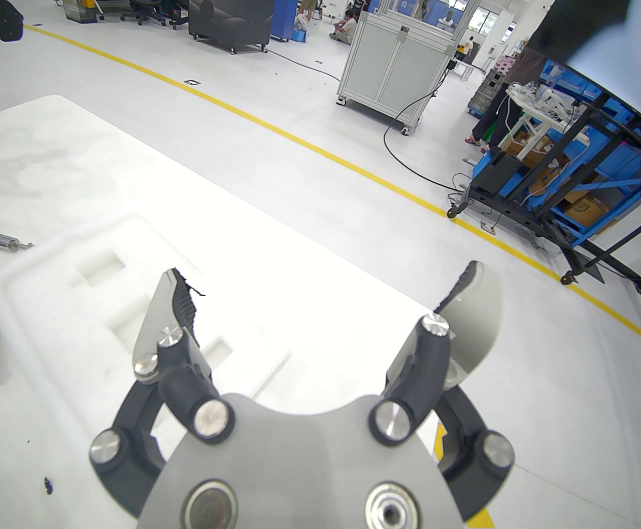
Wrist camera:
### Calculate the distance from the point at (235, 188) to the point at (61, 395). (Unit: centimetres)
~133.4 centimetres

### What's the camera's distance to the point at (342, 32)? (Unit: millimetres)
The point at (342, 32) sits about 4777 millimetres away.

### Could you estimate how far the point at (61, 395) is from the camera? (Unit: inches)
I'd say 7.9 inches.

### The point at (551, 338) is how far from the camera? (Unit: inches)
Looks like 49.8 inches.

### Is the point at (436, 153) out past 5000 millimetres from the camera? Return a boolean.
False

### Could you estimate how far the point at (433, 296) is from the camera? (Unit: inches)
It's 48.8 inches away.

